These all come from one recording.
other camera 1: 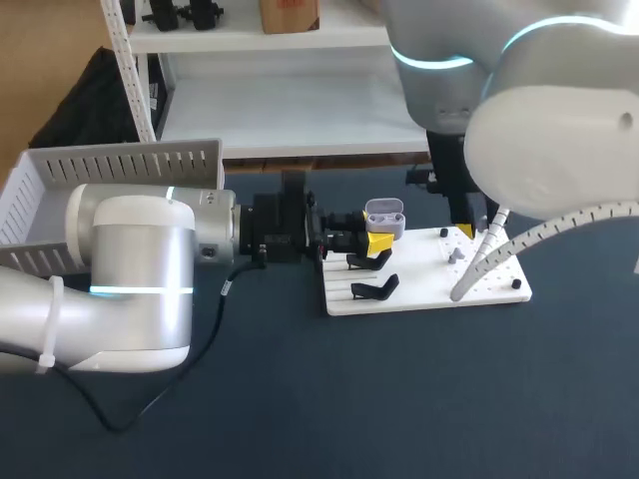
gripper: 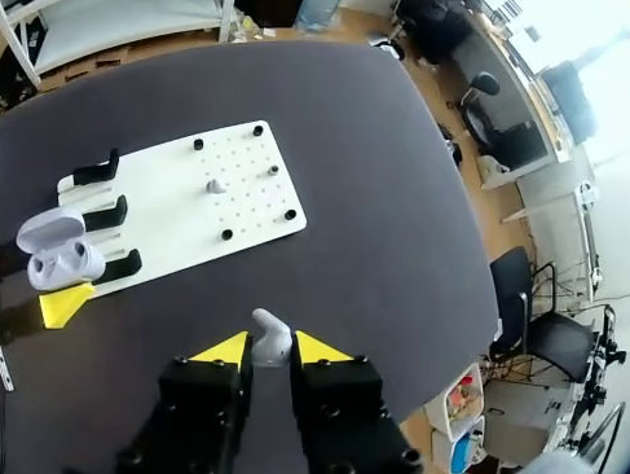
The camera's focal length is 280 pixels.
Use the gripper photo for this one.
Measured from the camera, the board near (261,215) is 12.6 in away.
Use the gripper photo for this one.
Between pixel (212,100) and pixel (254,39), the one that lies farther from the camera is pixel (254,39).
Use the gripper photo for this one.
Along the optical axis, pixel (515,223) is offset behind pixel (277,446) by 62.7 in.
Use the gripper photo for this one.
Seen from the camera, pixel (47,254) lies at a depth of 3.9 in.
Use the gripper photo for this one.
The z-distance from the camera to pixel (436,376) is 15.2 in.
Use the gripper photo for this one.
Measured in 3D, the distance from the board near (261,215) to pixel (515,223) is 92.9 in.
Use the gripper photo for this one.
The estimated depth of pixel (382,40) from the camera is 65.7 in.
